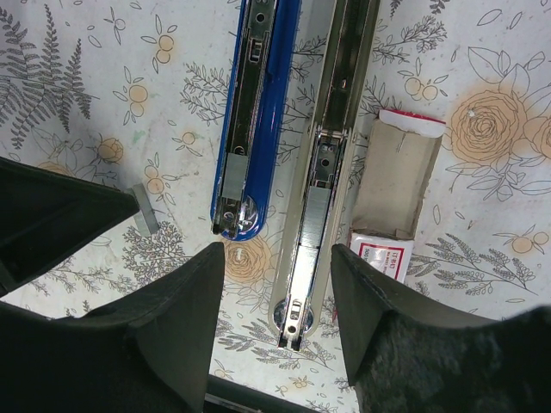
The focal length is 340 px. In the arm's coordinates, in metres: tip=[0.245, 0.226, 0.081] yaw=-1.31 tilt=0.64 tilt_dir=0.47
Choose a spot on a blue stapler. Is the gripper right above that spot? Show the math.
Blue stapler: at (267, 29)
Going straight down, the gripper lands at: (293, 216)
Offset right in the picture ≈ -0.012 m
Offset up in the picture ≈ 0.103 m
Picture right, in the arm's axes = (cos(yaw), sin(yaw)) = (cos(-1.31), sin(-1.31)) = (0.258, -0.966)
Picture up, in the arm's axes = (-sin(yaw), cos(yaw)) = (0.966, 0.258)
Move = offset right · picture right + offset up · picture up = -0.012 · (0.258, -0.966) + 0.103 · (0.966, 0.258) = (0.096, 0.038) m
New position = tip + move = (0.245, 0.226) + (0.096, 0.038) = (0.341, 0.264) m
Distance to move = √(0.096² + 0.038²) = 0.103 m
Lined up (within 0.02 m)? 0.103 ≥ 0.02, so no
